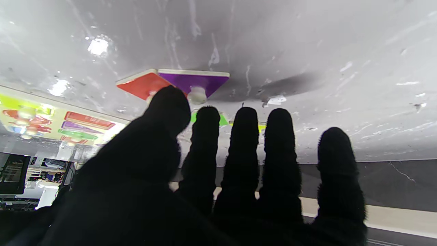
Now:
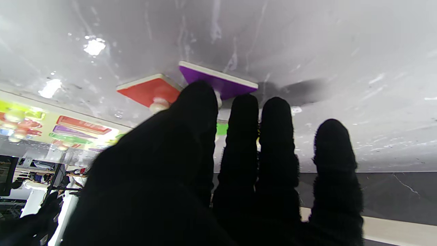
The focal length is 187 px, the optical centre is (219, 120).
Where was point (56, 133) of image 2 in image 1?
[64, 129]
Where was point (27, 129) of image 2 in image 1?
[38, 126]
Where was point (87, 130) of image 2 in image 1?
[93, 125]
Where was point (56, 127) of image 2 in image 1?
[64, 124]
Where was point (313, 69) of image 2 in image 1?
[287, 60]
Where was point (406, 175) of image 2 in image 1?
[403, 163]
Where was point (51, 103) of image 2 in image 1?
[58, 99]
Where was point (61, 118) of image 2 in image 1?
[69, 114]
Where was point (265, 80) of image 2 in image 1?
[246, 72]
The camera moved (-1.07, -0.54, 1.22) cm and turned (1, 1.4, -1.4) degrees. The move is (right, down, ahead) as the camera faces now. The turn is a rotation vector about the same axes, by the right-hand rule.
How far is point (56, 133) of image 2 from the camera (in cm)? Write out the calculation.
In image 1: (64, 129)
Lens distortion: small
With the camera's turn undone = (64, 129) rotated by (-1, -1.4, 1.4) degrees = (56, 129)
Disparity in y = 129 - 133 = -4 px, too small to triangulate
Estimated depth ≈ 25.1 cm
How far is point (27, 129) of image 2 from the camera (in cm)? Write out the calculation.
In image 1: (38, 126)
Lens distortion: small
With the camera's turn undone = (38, 126) rotated by (-1, -1.4, 1.4) degrees = (29, 125)
Disparity in y = 125 - 129 = -4 px, too small to triangulate
Estimated depth ≈ 24.4 cm
